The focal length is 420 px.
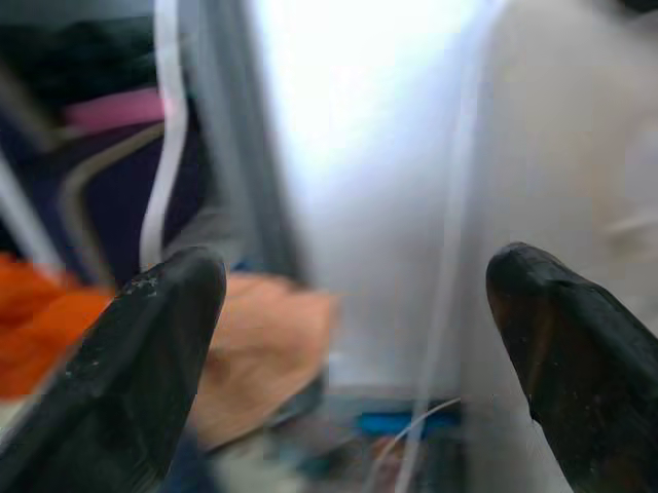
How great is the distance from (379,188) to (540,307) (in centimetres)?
61.2

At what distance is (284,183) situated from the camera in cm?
71.1

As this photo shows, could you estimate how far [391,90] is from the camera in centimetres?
59.6

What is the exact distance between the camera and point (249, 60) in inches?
23.27

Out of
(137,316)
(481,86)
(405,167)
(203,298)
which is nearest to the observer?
(137,316)

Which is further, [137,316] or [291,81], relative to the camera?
[291,81]

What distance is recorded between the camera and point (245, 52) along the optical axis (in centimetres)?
58.1

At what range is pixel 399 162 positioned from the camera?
2.135ft

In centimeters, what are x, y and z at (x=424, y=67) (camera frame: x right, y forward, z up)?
(12.4, 56.9, 24.0)

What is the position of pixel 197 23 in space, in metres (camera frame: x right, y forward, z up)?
(-0.171, 0.530, 0.280)

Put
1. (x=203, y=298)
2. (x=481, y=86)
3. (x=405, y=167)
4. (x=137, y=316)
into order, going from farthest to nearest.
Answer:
1. (x=405, y=167)
2. (x=481, y=86)
3. (x=203, y=298)
4. (x=137, y=316)

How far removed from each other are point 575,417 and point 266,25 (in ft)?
2.030

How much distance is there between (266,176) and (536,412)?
626mm

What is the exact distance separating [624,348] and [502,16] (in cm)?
44.7

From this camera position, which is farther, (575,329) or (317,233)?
(317,233)

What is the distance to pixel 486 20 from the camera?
20.52 inches

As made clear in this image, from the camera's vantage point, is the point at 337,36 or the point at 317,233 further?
the point at 317,233

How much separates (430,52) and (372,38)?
0.079m

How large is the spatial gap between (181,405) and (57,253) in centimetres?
122.0

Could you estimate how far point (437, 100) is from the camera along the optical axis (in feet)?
1.927

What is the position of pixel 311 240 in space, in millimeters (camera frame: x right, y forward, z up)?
(-40, 763, 6)

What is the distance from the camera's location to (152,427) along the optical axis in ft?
0.215

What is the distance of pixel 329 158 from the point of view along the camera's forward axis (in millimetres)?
672
